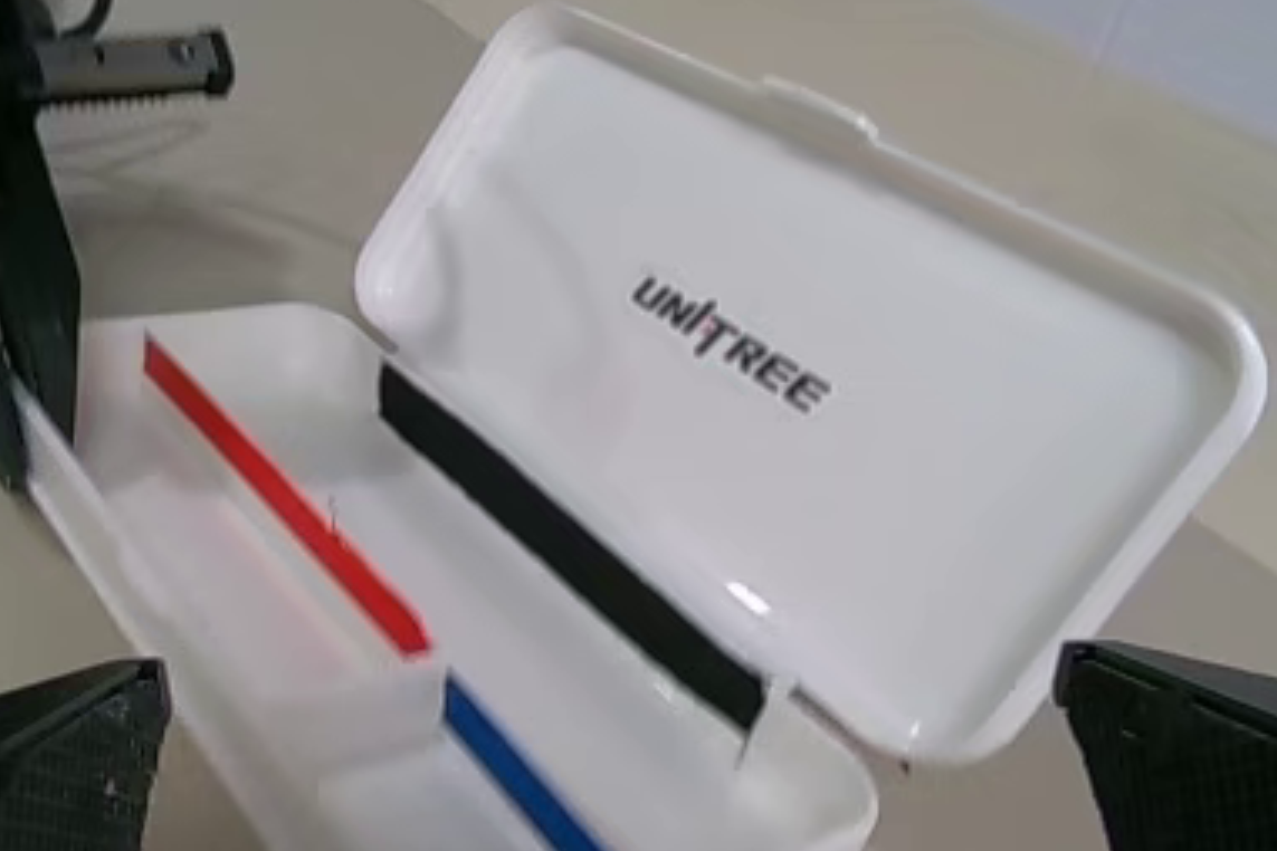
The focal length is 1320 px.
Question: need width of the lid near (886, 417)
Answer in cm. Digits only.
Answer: 9.1

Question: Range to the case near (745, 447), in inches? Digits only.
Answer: 10.1

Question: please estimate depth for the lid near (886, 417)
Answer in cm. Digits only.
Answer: 24.0

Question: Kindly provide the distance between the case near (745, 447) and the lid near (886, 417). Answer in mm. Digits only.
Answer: 29

